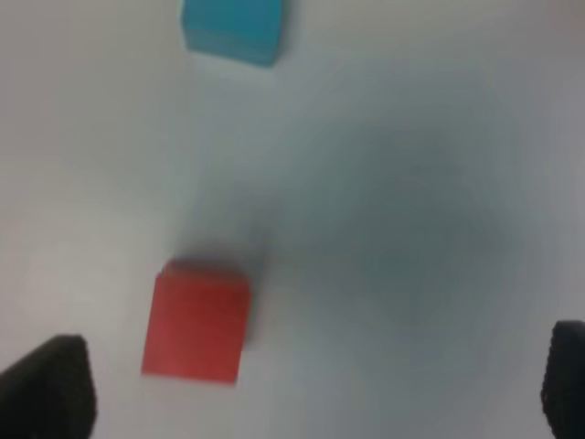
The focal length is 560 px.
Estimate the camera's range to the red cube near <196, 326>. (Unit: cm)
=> 23.2cm.
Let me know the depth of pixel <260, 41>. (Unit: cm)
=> 23.5cm.
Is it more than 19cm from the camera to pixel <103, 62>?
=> Yep.
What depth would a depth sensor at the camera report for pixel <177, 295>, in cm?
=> 23.0cm.
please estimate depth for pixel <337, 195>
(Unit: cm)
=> 28.1cm.
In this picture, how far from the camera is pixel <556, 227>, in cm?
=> 29.7cm.
